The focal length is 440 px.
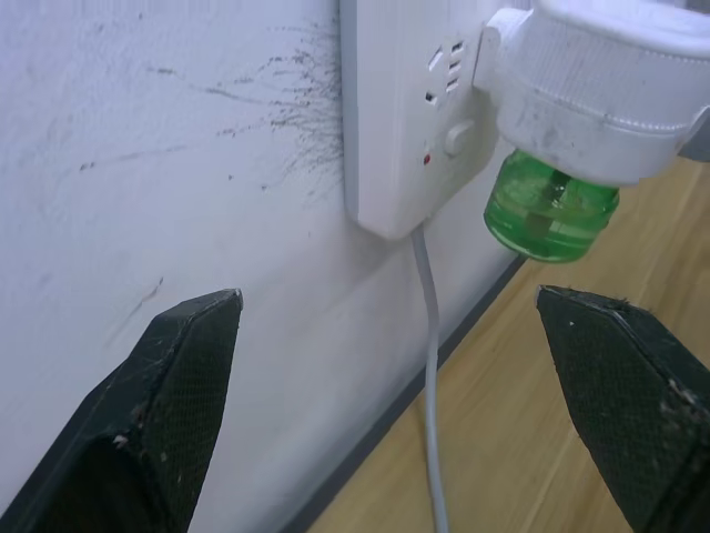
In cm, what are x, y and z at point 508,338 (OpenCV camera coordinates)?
(11.3, 5.2, 31.8)

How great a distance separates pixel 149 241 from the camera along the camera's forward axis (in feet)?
0.43

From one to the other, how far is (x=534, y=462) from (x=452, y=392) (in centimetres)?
6.2

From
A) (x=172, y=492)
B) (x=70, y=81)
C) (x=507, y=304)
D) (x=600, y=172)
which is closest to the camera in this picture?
(x=172, y=492)

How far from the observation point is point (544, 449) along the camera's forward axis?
10.31 inches

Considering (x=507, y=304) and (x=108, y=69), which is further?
(x=507, y=304)

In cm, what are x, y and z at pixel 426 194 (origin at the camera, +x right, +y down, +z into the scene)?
(3.2, -3.1, 19.1)

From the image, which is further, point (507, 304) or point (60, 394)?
point (507, 304)

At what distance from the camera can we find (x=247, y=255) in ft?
0.54

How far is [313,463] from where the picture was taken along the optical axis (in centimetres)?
29.2

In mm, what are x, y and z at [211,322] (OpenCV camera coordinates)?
(-27, 11, 83)

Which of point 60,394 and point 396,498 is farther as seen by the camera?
point 396,498

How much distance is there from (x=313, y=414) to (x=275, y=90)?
7.53 inches

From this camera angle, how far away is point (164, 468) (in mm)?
64

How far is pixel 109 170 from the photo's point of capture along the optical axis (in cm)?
11.4

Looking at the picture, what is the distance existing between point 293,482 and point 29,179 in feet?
0.80

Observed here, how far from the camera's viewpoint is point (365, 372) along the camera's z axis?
295mm

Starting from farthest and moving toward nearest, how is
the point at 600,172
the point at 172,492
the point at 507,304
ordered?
the point at 507,304, the point at 600,172, the point at 172,492

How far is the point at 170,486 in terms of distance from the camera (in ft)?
0.21

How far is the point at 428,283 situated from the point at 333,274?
85mm

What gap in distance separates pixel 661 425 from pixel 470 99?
14.5 centimetres

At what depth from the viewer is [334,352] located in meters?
0.25
